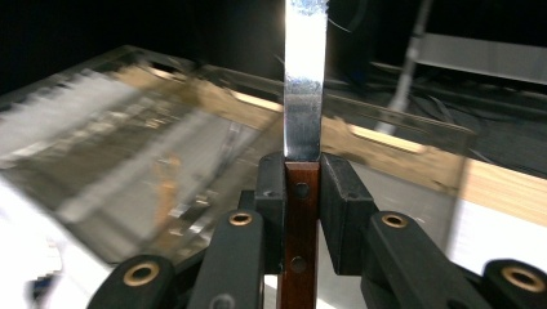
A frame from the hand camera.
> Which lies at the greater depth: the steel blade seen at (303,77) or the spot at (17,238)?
The spot at (17,238).
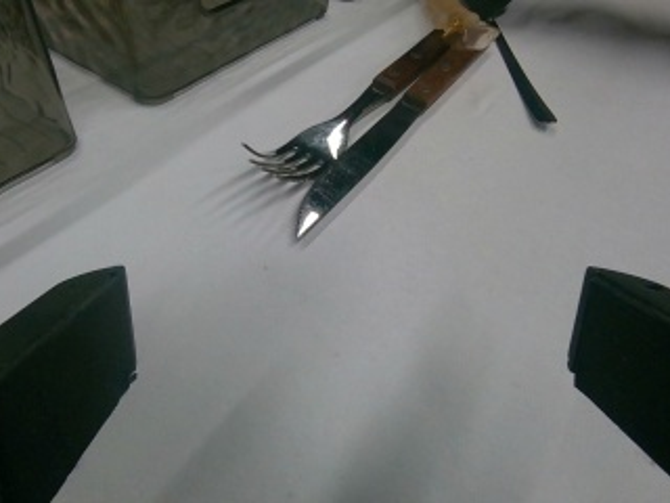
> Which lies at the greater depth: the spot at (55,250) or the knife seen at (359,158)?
The knife seen at (359,158).
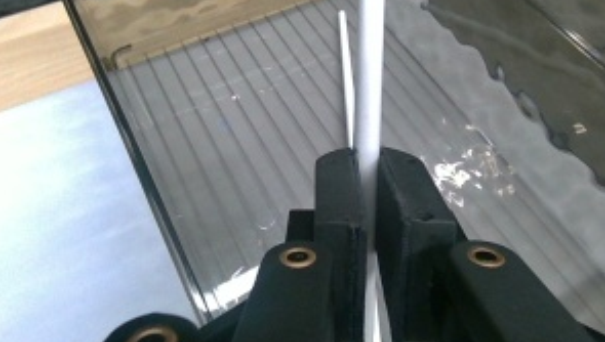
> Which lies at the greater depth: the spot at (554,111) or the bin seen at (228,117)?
The bin seen at (228,117).
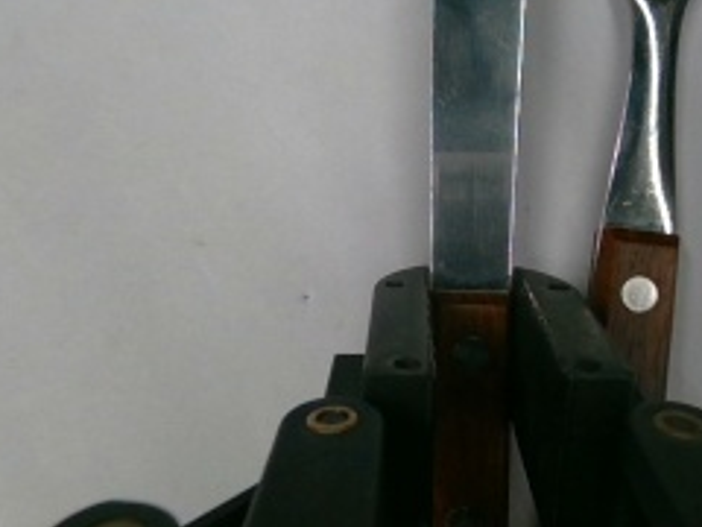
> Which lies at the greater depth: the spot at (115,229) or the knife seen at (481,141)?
The spot at (115,229).
